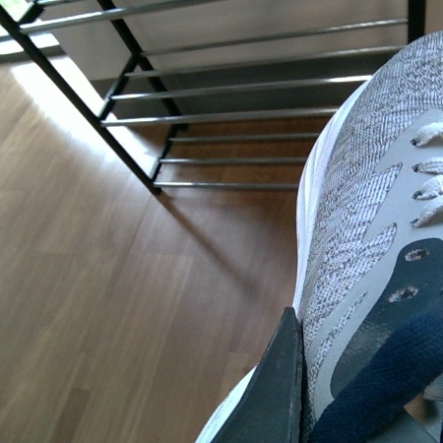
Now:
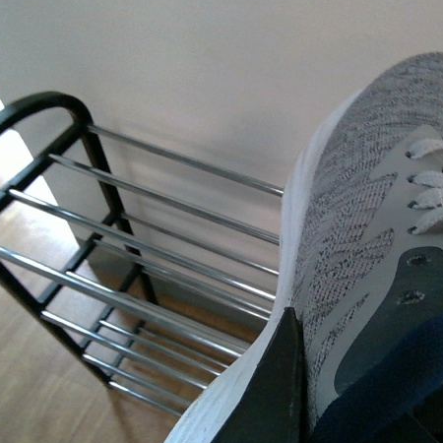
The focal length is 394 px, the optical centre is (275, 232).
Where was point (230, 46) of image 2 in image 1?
out of view
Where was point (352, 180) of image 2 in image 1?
moved
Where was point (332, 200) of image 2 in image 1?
moved
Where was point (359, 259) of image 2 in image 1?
moved
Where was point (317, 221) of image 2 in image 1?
moved
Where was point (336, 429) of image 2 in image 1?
on the gripper
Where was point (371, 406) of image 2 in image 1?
on the gripper
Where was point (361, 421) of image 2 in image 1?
on the gripper
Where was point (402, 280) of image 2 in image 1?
on the gripper
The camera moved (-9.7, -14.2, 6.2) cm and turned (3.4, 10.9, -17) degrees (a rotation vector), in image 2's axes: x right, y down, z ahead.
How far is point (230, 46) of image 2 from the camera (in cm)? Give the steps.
In image 1: out of view, so can't triangulate
Depth ≈ 35.7 cm
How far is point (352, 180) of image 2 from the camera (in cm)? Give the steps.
In image 1: it moved, so can't triangulate
Depth ≈ 12.1 cm
